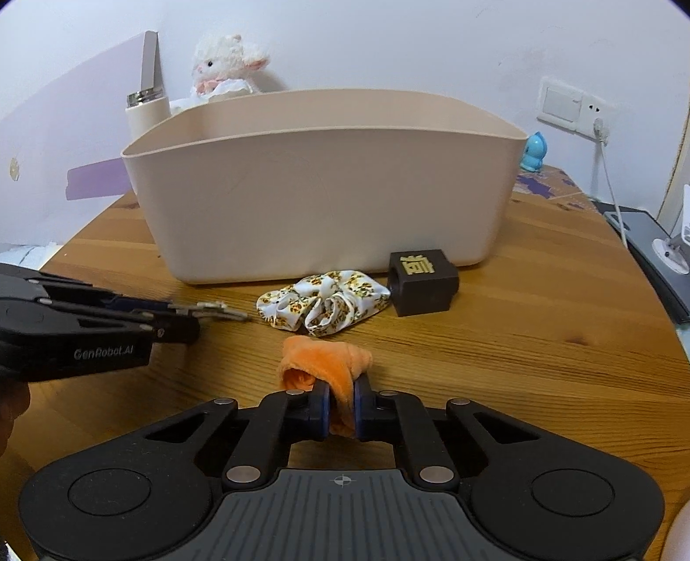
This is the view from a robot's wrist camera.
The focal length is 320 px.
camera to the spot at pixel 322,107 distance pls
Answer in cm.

33.3 centimetres

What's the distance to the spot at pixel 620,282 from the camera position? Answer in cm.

26.0 centimetres

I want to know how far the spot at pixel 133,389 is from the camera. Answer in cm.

17.2 centimetres

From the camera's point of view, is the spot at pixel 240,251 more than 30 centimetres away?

no

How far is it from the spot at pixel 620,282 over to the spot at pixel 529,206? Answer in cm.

15.7 centimetres

